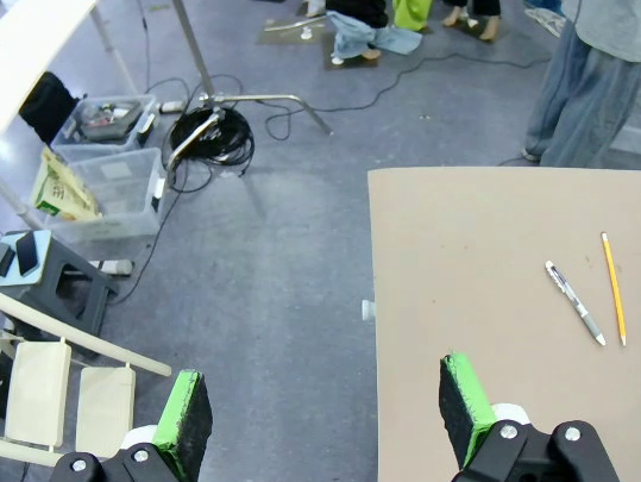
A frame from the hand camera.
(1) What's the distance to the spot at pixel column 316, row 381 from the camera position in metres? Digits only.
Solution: 1.36
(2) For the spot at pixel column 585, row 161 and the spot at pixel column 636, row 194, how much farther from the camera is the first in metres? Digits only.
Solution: 0.75
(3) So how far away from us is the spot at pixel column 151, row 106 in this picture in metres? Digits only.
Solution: 1.94
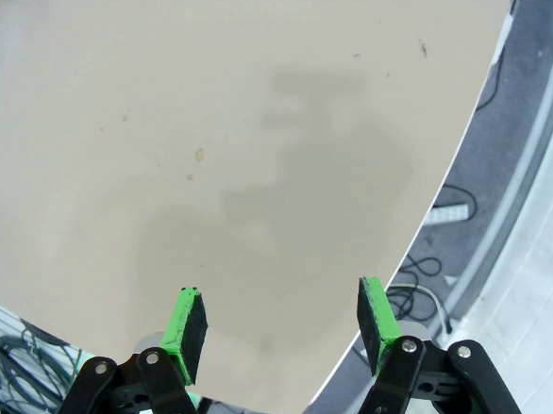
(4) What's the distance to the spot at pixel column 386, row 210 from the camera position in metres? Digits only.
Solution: 0.31
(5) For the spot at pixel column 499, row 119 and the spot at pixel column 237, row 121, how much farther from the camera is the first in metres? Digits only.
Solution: 0.85
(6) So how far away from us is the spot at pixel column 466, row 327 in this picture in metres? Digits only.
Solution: 1.29
